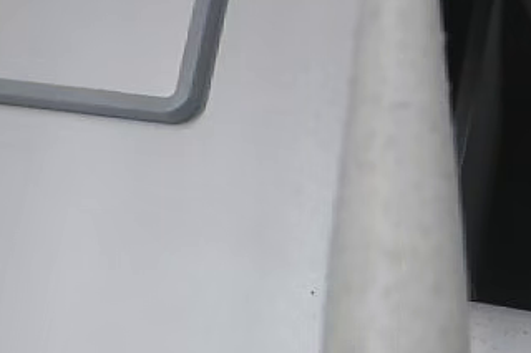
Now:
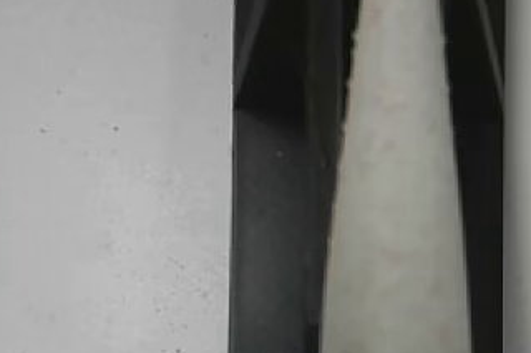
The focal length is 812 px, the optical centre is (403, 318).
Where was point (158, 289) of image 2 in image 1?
[325, 222]
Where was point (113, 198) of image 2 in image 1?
[307, 160]
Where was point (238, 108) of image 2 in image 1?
hidden
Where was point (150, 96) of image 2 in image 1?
[342, 97]
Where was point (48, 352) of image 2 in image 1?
[249, 254]
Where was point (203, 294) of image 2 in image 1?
hidden
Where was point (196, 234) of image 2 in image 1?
hidden
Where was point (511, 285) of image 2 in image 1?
out of view
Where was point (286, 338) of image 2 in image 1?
hidden
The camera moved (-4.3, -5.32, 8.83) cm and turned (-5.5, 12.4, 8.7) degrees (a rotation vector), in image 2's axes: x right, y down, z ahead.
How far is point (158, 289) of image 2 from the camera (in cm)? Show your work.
Match in image 1: (325, 222)
Lens distortion: small
Without the rotation = (325, 222) rotated by (5.5, -12.4, -8.7) degrees = (118, 163)
Shift in y = 163 - 289 = -126 px
Pixels from centre = 163 - 318 = -155 px
Depth = (focal length · move down - pixels from centre · move ahead) / shift = (812 · (-5.32) - (-155) · 8.83) / (-126) = (-4319.84 - (-1368.65)) / (-126) = -2951.19 / (-126) = 23.4 cm
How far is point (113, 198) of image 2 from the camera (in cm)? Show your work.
Match in image 1: (307, 160)
Lens distortion: small
Without the rotation = (307, 160) rotated by (5.5, -12.4, -8.7) degrees = (86, 98)
Shift in y = 98 - 198 = -100 px
Pixels from centre = 98 - 318 = -220 px
Depth = (focal length · move down - pixels from centre · move ahead) / shift = (812 · (-5.32) - (-220) · 8.83) / (-100) = (-4319.84 - (-1942.6)) / (-100) = -2377.24 / (-100) = 23.8 cm
